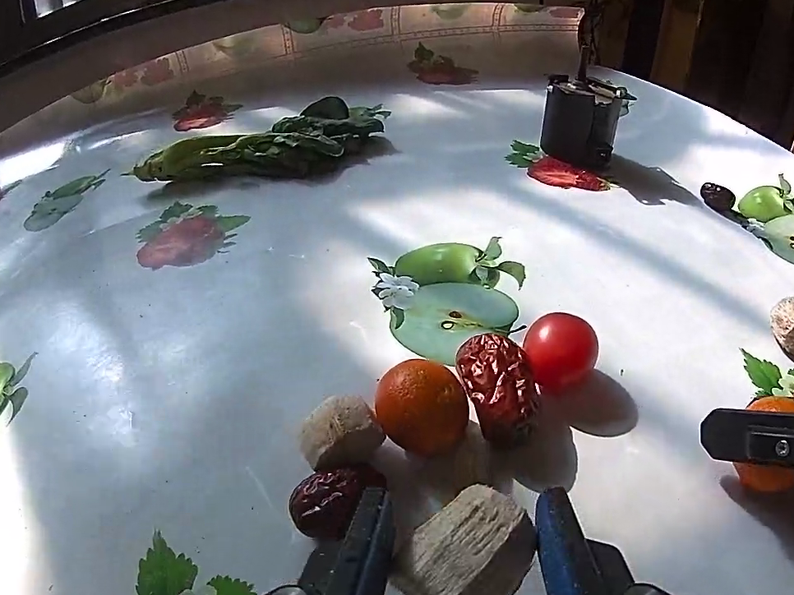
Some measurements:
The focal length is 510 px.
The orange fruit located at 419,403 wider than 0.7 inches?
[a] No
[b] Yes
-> [b]
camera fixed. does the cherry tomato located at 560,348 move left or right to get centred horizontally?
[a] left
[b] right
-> [a]
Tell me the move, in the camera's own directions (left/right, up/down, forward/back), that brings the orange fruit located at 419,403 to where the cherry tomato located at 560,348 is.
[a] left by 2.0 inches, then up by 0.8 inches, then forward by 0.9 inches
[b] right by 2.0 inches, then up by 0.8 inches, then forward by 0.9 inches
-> [b]
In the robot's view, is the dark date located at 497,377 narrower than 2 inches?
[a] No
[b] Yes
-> [b]
